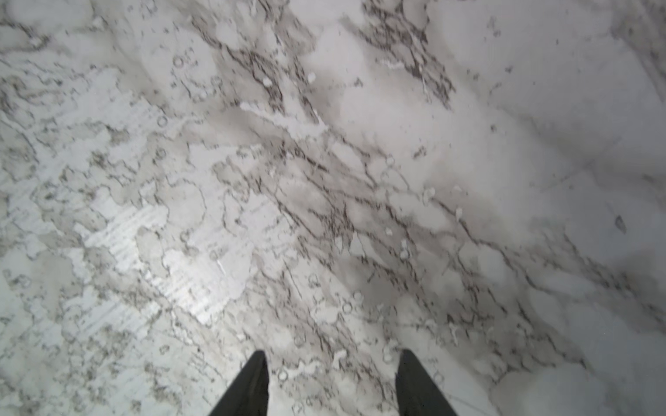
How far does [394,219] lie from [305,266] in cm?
5.3

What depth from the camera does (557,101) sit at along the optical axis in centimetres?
15.9

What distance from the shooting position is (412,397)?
0.254ft

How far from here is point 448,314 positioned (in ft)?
0.52

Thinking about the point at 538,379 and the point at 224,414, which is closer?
the point at 224,414

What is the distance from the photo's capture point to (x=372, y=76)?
0.16 m

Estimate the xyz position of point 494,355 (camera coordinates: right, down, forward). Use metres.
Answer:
(0.087, 0.074, 0.159)

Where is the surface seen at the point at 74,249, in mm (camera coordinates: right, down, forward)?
(-135, 20, 155)

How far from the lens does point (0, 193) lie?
0.15 m

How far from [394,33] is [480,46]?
0.05 metres

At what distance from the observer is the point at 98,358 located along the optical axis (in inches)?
6.12

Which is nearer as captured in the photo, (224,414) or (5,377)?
(224,414)

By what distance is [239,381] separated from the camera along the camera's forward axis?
0.08 m

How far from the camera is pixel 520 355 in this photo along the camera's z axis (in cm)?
16.0

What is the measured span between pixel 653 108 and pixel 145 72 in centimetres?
27.7

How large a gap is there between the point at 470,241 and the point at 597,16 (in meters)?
0.14

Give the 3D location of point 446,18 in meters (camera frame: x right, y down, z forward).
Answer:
(0.062, -0.097, 0.157)

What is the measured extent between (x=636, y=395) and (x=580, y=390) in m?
0.03

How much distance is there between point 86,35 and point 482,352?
264mm

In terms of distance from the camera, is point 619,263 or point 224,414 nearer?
point 224,414

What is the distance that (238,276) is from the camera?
0.513 feet
